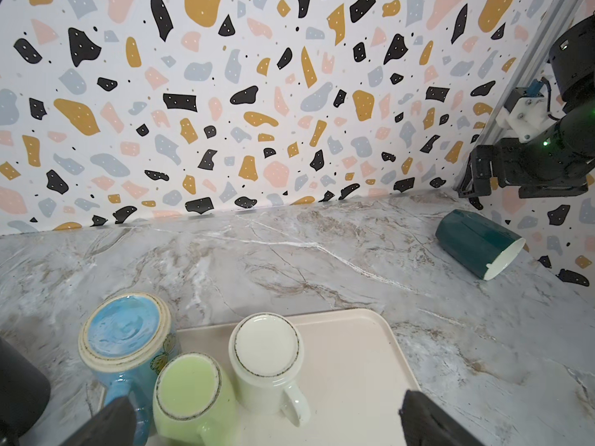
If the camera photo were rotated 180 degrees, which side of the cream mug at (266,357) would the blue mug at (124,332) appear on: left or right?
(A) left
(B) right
B

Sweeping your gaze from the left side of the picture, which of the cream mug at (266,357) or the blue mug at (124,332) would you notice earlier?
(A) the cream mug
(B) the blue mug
B

